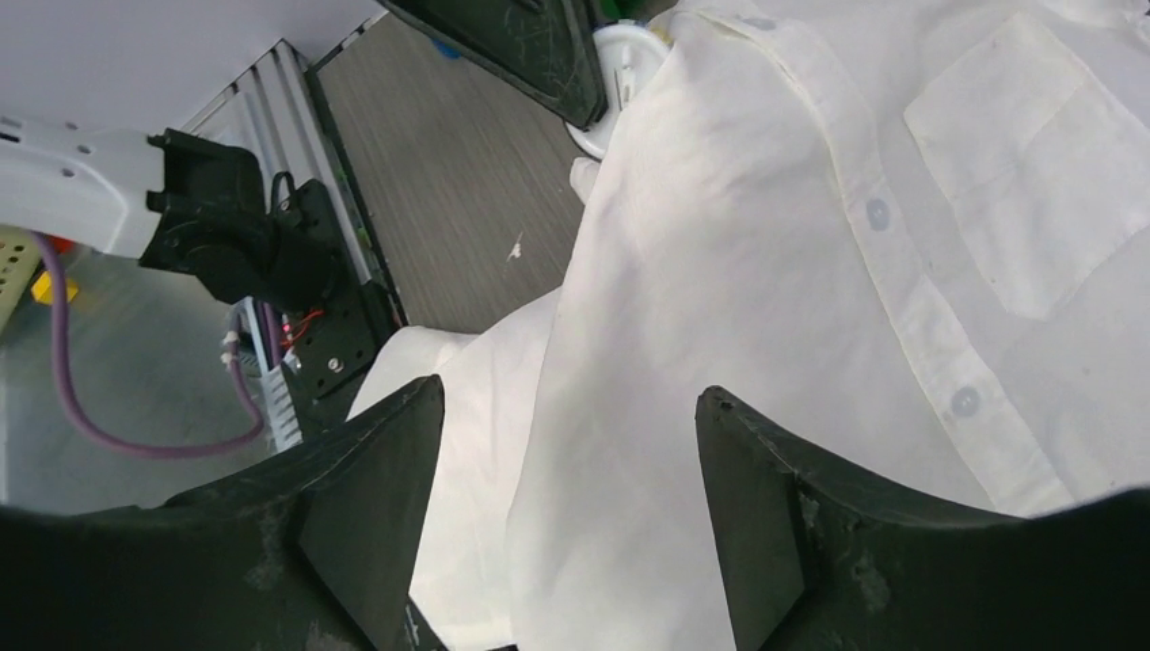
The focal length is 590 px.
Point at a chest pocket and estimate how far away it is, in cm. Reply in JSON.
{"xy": [1032, 141], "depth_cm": 29.7}
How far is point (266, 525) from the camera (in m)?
0.066
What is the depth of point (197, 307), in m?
0.550
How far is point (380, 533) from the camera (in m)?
0.104
